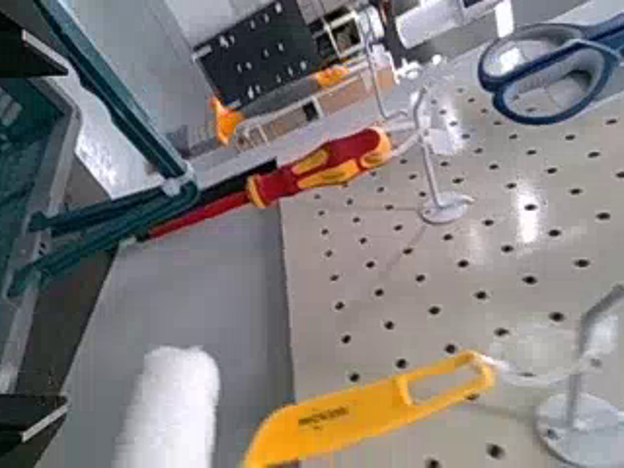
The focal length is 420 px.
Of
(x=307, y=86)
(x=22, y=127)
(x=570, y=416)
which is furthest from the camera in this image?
(x=307, y=86)

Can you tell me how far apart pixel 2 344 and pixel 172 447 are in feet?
0.374

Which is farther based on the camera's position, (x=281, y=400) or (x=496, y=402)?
(x=281, y=400)

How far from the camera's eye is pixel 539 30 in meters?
0.277

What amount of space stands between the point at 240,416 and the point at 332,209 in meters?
0.192

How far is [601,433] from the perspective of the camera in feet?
0.625

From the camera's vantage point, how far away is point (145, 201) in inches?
8.89

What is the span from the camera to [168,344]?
15.30 inches

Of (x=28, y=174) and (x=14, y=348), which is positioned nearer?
(x=14, y=348)

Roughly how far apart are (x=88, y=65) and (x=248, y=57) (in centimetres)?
438.6

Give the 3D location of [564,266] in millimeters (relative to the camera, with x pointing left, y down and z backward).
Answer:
(-148, 19, -260)

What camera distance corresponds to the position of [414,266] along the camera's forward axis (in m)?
0.303

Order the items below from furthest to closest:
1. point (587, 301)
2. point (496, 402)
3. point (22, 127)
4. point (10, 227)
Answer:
point (22, 127) → point (10, 227) → point (587, 301) → point (496, 402)

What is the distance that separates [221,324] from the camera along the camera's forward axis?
0.381 metres

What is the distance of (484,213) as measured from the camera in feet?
1.032

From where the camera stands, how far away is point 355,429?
0.520ft

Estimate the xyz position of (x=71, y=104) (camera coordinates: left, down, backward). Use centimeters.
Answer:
(19.9, -10.7, -33.1)

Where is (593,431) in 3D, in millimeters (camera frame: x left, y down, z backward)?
(-122, 86, -192)

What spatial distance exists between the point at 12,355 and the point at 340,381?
180mm

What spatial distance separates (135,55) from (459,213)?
128.30 inches

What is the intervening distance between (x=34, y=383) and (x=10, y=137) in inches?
8.97

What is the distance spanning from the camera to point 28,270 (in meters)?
0.227
